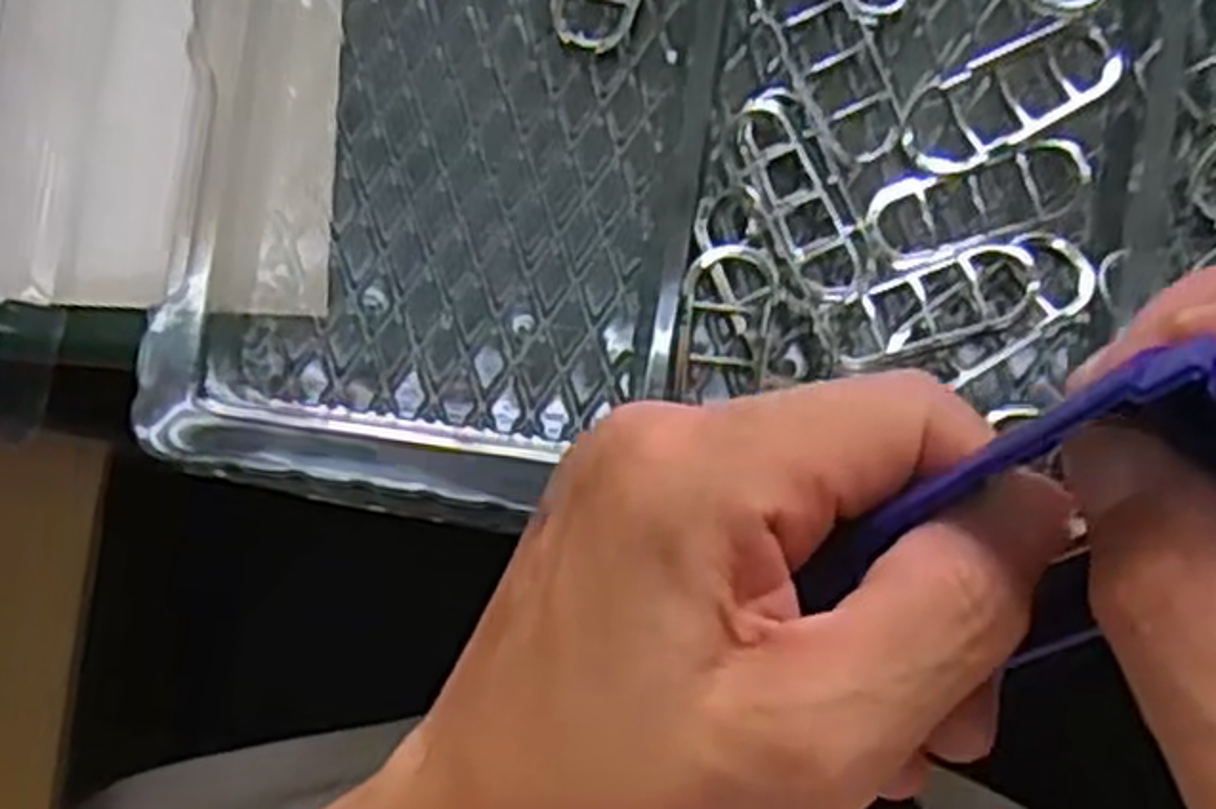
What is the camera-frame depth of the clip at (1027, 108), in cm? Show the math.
Opposite edges: (910, 162), (1120, 48)
Physical size parallel to the image plane ≈ 5.7 cm
Apparent size = sqrt((1120 - 910)^2 + (162 - 48)^2) = 239 px
Focal length ≈ 1290 px
Depth = focal length * physical size / apparent size = 1290 * 5.7 / 239 = 30.8 cm
